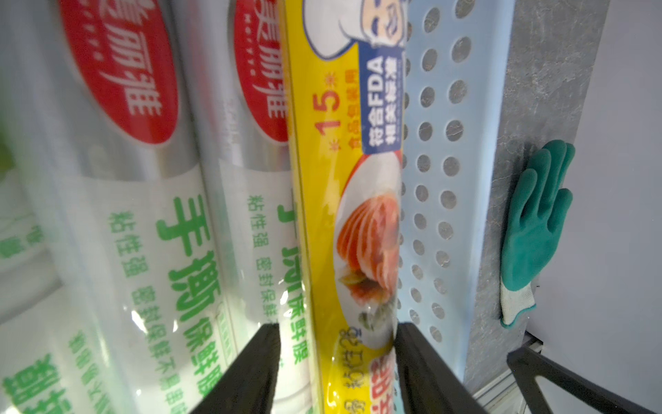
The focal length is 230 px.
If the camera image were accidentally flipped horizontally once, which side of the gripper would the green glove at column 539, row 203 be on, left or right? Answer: Left
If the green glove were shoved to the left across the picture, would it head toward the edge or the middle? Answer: The middle
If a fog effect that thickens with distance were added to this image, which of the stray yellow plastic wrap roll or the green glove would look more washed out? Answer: The green glove
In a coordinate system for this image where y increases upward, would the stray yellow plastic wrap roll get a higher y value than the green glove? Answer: Yes
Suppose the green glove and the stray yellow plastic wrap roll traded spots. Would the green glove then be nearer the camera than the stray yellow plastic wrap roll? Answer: Yes
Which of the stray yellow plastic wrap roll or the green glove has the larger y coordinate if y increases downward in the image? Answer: The green glove
